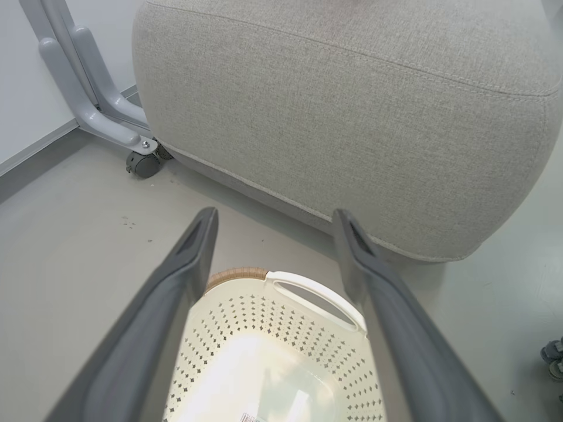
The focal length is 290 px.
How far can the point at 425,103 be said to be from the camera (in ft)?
0.88

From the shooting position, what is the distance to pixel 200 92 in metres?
0.36

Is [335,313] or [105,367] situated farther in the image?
[335,313]

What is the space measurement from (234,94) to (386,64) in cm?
17.1

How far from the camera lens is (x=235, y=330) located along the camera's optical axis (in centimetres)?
38.8

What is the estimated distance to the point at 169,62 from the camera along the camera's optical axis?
0.36m

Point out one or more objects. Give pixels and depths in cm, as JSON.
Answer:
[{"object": "caster", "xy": [143, 163], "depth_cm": 56.1}]

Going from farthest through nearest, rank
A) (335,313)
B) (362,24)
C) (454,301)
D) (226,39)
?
(454,301) → (335,313) → (226,39) → (362,24)

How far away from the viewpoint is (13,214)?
1.651ft

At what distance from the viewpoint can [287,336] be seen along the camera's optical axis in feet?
1.23

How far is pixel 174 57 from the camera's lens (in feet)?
1.17

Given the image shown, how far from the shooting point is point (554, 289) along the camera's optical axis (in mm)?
491

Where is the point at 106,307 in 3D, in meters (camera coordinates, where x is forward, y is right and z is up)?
(0.421, -0.265, -0.147)

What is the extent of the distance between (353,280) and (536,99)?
29.1 cm

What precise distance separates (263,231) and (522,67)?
1.331ft

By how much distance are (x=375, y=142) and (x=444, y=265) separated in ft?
1.07

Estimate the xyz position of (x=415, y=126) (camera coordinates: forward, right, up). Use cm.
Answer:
(27.6, 12.8, 8.0)

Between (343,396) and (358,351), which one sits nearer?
(358,351)
